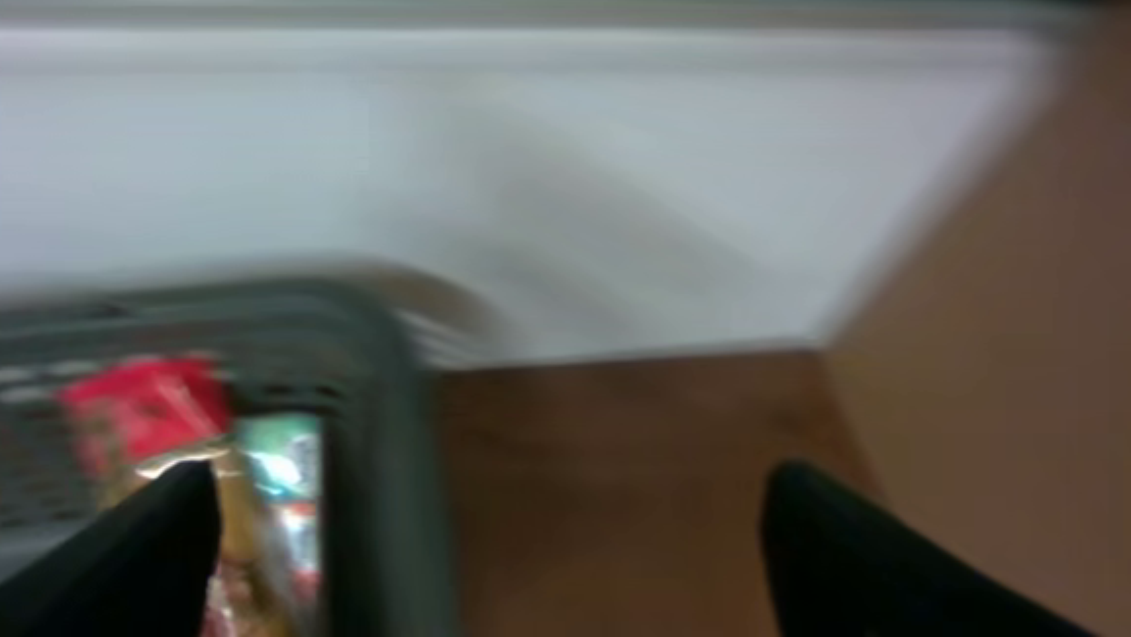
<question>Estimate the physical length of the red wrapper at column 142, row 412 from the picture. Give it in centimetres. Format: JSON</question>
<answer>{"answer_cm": 8.8}</answer>
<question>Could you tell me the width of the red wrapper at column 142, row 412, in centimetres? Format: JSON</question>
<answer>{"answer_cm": 5.8}</answer>
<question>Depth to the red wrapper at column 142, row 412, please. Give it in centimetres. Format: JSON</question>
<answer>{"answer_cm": 37.2}</answer>
